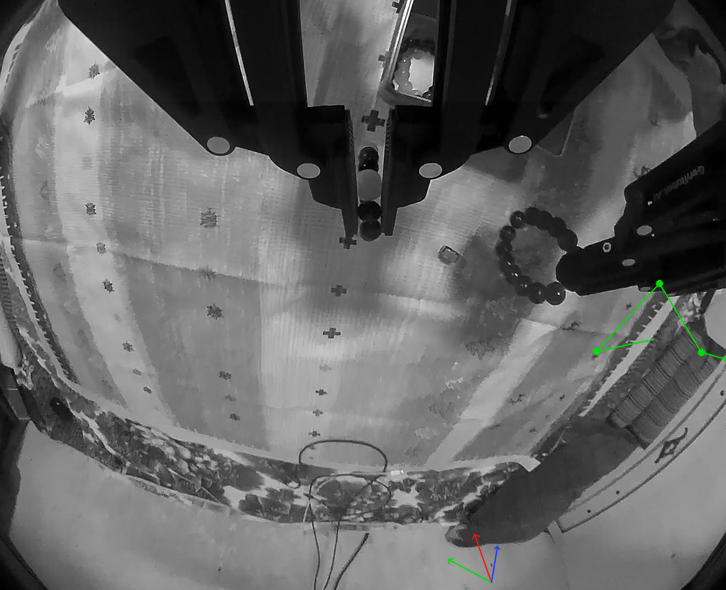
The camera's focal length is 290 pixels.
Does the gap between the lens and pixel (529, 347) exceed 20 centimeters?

yes

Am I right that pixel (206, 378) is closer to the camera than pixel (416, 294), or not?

no

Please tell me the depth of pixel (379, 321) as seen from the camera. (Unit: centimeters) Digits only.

32.4

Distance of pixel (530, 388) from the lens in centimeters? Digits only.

41.1

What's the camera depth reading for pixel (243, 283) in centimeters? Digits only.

28.7

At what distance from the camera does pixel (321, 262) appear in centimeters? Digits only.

27.9

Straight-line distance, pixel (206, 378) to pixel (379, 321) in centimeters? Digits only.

27.7

